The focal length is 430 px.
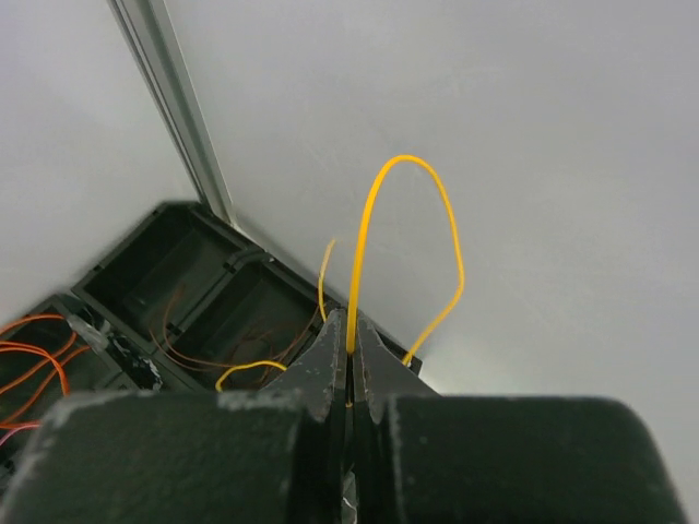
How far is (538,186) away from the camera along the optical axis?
0.208 meters

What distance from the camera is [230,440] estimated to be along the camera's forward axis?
0.032 m

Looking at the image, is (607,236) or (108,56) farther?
(108,56)

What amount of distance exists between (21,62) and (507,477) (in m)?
0.397

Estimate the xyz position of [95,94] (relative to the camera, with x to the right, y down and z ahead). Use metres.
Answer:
(-0.219, -0.146, 0.359)

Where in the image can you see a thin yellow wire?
(400, 158)

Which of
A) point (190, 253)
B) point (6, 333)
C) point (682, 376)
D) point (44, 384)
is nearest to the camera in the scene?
point (682, 376)

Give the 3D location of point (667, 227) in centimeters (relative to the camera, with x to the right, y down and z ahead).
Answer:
(13.3, -1.7, 17.9)

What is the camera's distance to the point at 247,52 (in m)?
0.290

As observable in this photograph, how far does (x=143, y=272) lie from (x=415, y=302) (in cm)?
35.2

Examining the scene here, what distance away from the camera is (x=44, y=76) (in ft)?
1.039

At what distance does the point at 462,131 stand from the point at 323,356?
15.7 centimetres

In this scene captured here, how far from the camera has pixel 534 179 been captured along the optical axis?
207 mm

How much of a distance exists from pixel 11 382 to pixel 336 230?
0.395m

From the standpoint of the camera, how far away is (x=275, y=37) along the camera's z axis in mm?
259

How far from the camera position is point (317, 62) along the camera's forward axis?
9.86 inches

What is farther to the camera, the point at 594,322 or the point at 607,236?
the point at 594,322

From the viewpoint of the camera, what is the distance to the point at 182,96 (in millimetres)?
401
